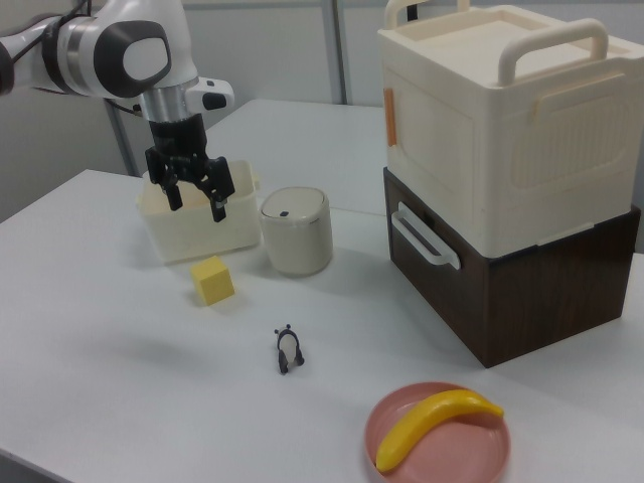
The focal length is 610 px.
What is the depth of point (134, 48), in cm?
72.1
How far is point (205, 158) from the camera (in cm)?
89.5
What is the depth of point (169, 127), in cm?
85.0
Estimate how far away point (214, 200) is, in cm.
90.5
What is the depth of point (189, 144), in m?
0.867
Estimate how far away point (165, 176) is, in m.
0.931
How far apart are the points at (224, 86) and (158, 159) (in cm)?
16.8
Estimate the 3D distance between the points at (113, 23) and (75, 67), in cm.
6.9
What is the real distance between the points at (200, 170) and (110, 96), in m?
0.184
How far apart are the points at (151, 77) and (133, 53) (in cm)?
3.8
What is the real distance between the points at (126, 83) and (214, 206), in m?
0.244
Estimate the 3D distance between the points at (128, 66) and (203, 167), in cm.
20.3
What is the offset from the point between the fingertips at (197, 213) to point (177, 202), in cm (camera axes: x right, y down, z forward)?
-3.6, -1.9, 1.8
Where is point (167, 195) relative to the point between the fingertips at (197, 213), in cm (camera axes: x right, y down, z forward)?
-4.8, -2.9, 0.1
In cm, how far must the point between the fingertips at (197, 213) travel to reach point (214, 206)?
5.7
